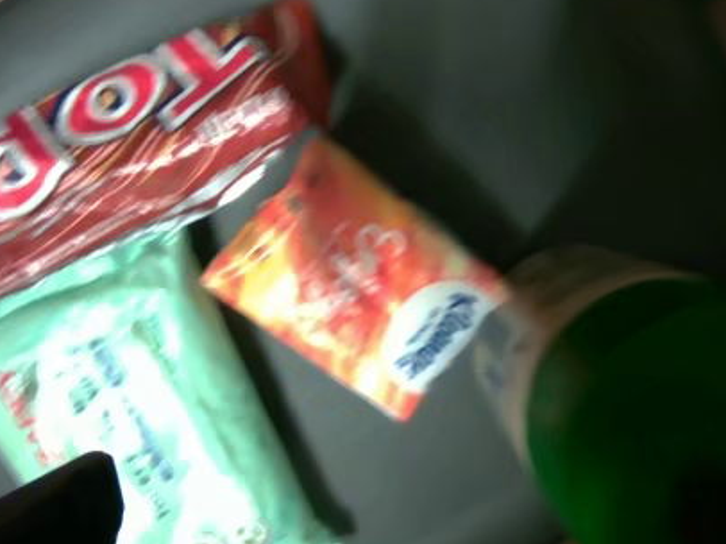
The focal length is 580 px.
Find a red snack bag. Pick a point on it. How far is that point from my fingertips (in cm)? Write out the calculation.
Where the fingertips would meet: pixel (385, 487), depth ≈ 9.5 cm
Red snack bag: pixel (127, 154), depth ≈ 15.2 cm
Ahead = object depth - fingertip depth = 15.2 - 9.5 = 5.7 cm
Right of the fingertips ≈ -6.8 cm
Down from the fingertips ≈ -6.7 cm
Total distance = sqrt(ahead^2 + right^2 + down^2) = sqrt(5.7^2 + (-6.8)^2 + (-6.7)^2) = 11.1 cm
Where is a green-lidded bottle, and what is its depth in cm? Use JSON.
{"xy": [657, 382], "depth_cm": 11.6}
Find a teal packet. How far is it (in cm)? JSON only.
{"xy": [92, 364], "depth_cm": 17.1}
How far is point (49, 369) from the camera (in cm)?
17.1
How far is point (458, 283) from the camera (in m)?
0.166
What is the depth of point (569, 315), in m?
0.136
